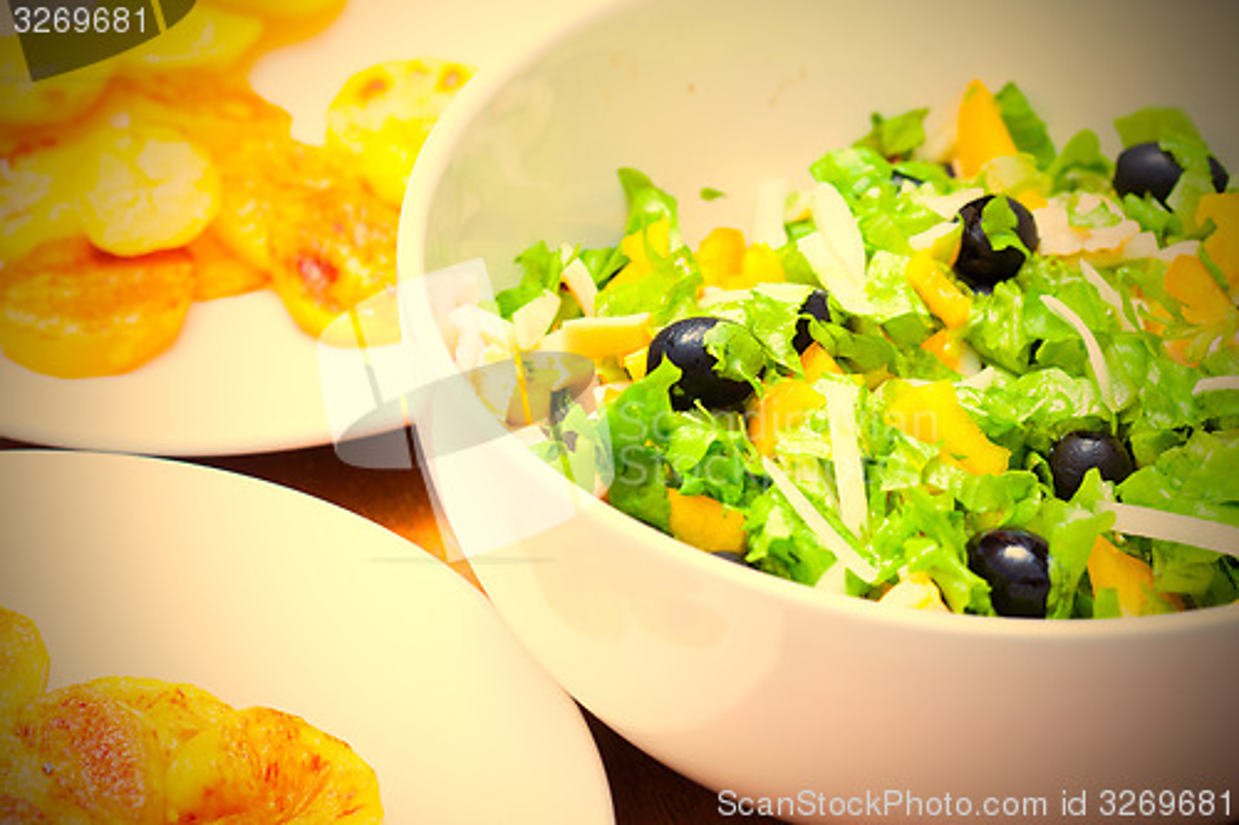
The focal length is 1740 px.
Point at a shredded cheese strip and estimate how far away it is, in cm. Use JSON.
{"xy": [846, 454], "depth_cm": 33.8}
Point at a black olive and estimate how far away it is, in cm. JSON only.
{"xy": [1155, 172], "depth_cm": 41.0}
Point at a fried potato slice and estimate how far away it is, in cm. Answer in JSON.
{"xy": [271, 774], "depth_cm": 32.3}
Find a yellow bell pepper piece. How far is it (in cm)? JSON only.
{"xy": [947, 427], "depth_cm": 34.8}
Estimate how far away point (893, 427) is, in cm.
34.6
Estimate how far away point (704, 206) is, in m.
0.431
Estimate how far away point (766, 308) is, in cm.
36.6
